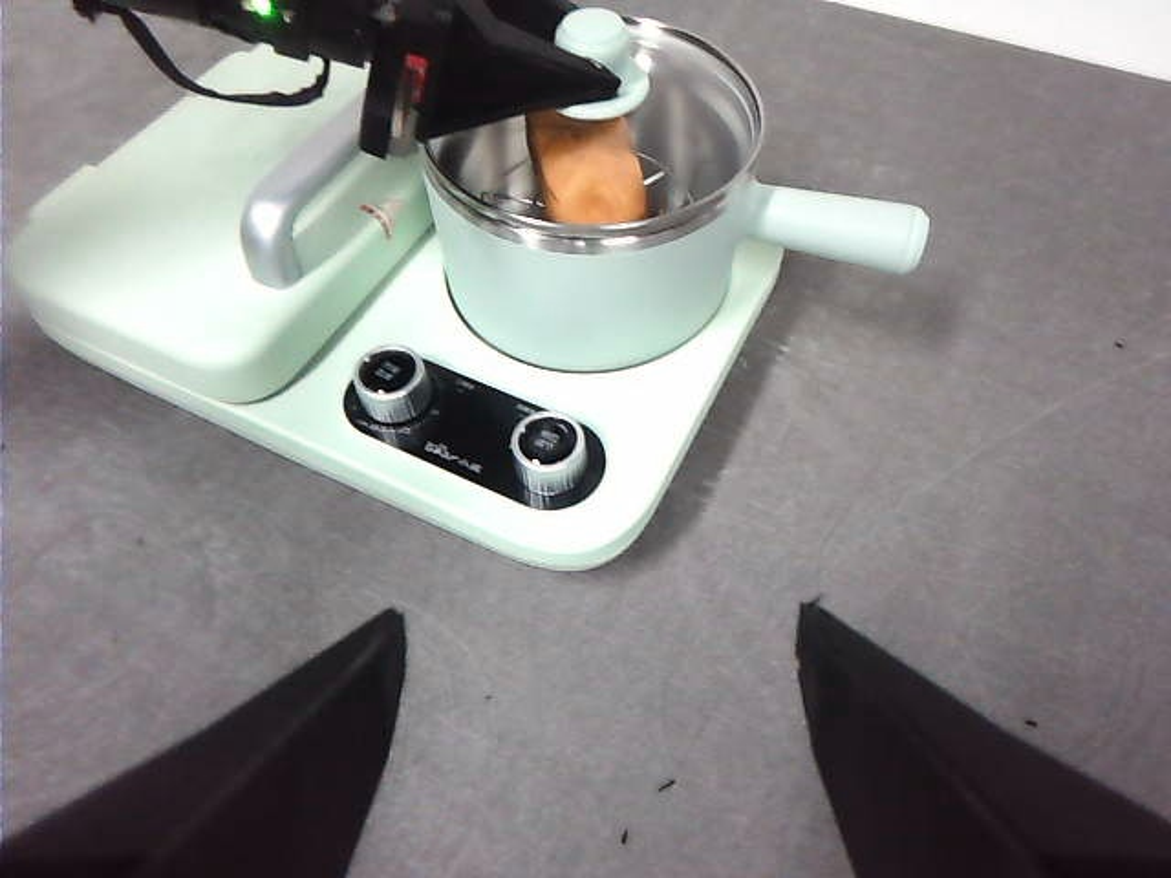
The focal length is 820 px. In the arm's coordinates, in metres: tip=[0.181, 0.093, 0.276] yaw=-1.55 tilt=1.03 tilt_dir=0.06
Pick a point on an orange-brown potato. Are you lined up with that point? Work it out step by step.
Orange-brown potato: at (588, 163)
Where the gripper would land if it went straight down: below the image
Gap right in the image: about -0.012 m
Gap up in the image: about 0.273 m
Image right, in the arm's axes = (cos(yaw), sin(yaw)) = (cos(-1.55), sin(-1.55)) = (0.021, -1.000)
Image up, in the arm's axes = (-sin(yaw), cos(yaw)) = (1.000, 0.021)
Move = gap right * image right + gap up * image up = -0.012 * (0.021, -1.000) + 0.273 * (1.000, 0.021) = (0.273, 0.018) m
New position = tip + move = (0.181, 0.093) + (0.273, 0.018) = (0.454, 0.111) m
Length of the move = sqrt(0.273^2 + 0.018^2) = 0.274 m
Lined up (within 0.02 m)? 0.274 >= 0.02, so no
